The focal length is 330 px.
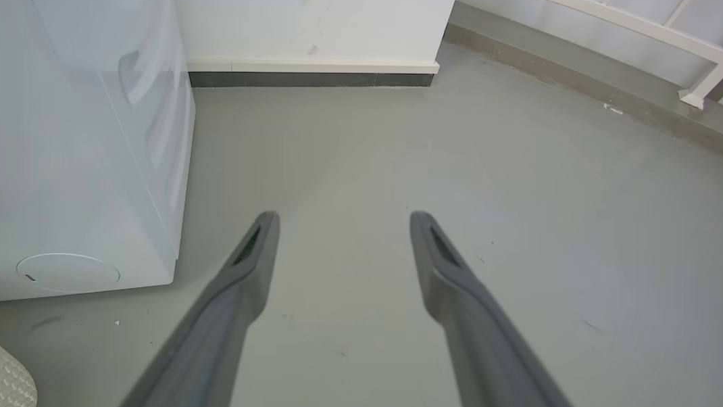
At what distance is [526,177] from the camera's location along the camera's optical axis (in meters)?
0.848

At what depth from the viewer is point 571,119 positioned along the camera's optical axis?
3.512ft

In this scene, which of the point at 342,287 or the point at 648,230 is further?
the point at 648,230

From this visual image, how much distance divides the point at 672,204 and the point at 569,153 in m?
0.275

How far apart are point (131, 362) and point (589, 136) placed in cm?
122.8

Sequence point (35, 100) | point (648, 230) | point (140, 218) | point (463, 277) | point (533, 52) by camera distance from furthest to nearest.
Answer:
point (533, 52), point (648, 230), point (140, 218), point (35, 100), point (463, 277)

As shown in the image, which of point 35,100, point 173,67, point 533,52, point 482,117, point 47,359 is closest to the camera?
point 35,100

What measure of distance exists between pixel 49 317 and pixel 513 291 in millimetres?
754

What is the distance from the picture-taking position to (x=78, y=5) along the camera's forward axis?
255mm

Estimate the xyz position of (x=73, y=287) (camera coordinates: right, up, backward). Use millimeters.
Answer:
(-403, -118, -435)

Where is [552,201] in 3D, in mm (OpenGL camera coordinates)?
(446, 6, -808)

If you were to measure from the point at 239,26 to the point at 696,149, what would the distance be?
142.0 cm

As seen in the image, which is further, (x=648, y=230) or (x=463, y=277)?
(x=648, y=230)

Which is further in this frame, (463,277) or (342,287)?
(342,287)

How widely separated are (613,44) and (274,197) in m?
1.468

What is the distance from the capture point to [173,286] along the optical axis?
1.691 ft

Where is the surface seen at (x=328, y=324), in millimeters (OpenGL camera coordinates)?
(-52, -191, -524)

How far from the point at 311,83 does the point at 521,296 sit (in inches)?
29.27

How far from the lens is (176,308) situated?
0.494 metres

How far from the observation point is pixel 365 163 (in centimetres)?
78.2

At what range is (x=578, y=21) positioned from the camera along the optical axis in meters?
1.350

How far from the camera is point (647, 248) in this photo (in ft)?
2.505

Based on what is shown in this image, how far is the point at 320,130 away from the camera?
2.748 feet
